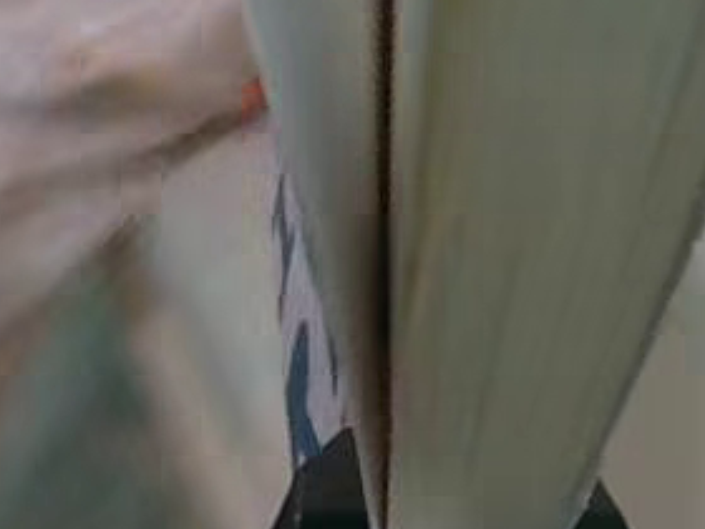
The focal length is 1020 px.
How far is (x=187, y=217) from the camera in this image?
1.165ft

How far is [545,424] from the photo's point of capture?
6.5 centimetres

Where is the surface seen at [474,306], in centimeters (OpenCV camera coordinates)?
(0.7, 0.2, 6.0)

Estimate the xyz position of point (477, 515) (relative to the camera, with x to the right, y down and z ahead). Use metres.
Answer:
(0.009, 0.017, 0.070)

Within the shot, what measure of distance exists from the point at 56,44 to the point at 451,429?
248 millimetres

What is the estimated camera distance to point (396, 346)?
62 millimetres

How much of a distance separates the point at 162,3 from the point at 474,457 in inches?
9.52

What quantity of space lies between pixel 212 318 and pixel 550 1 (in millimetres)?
307

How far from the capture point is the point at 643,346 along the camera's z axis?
0.208ft

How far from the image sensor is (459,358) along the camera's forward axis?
6.2cm

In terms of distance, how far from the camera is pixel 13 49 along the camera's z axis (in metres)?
0.284

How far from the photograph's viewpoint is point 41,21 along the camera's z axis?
0.928 feet

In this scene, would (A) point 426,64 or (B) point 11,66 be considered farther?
(B) point 11,66

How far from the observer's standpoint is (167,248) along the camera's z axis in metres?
0.365

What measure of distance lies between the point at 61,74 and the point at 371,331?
9.65 inches

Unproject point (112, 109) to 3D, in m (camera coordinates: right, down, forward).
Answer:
(-0.069, -0.044, 0.296)

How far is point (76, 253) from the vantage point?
335 mm
